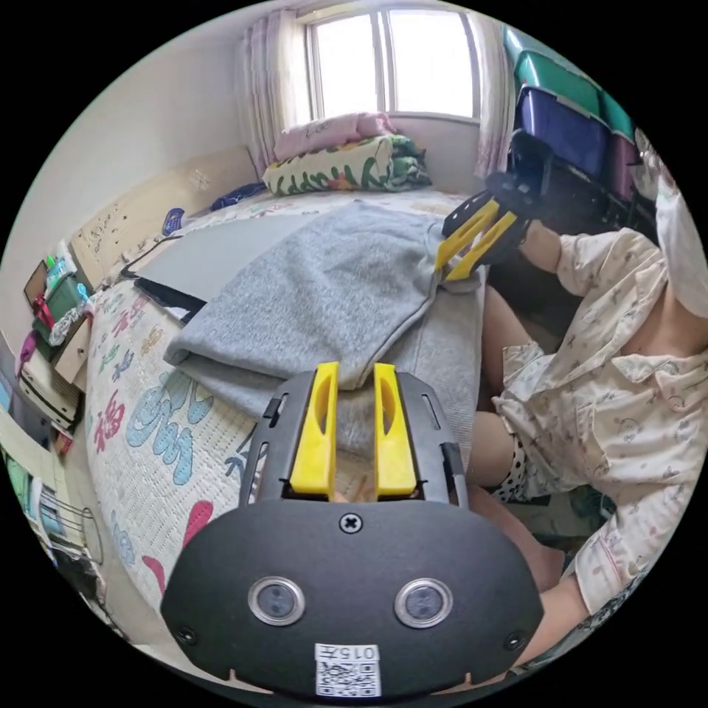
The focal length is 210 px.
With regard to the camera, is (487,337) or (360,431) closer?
(360,431)

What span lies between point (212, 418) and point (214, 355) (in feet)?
0.31

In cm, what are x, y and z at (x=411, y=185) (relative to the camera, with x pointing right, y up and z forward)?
(40.4, 135.2, 122.1)

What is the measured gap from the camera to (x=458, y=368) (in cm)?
24.0

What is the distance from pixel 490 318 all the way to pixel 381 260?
0.66m

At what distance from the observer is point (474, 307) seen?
0.995ft

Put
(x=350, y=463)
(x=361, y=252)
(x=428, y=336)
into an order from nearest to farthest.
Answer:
(x=350, y=463) → (x=428, y=336) → (x=361, y=252)

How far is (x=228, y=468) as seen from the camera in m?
0.20

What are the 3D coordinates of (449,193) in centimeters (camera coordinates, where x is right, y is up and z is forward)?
(68.6, 126.6, 116.6)

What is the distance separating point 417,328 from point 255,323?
9.62 inches

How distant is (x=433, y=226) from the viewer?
0.41m

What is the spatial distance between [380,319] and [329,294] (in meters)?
0.10

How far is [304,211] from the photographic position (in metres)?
0.81

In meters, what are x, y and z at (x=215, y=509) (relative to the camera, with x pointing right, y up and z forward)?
(-0.166, -0.173, 0.168)

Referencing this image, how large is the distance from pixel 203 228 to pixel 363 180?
1.20 meters

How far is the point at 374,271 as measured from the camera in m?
0.33

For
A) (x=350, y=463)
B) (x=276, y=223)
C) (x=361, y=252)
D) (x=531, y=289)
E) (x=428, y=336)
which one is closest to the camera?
(x=350, y=463)

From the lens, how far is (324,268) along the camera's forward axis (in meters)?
0.36

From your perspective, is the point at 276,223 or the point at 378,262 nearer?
the point at 378,262

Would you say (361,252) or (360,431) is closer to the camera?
(360,431)

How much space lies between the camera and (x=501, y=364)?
737 millimetres

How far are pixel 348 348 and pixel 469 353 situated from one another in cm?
16.0

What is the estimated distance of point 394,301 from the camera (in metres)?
0.29
